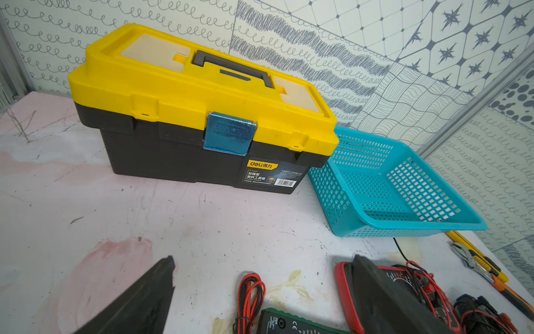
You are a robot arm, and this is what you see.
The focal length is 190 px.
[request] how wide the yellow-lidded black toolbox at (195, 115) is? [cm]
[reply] Looks like 22.0 centimetres.
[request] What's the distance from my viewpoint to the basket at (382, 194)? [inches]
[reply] Looks like 20.3 inches.
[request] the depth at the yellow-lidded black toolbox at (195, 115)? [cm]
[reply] It's 23.4 centimetres away.
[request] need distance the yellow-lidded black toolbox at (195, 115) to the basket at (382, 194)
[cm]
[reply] Just about 51.8 centimetres.
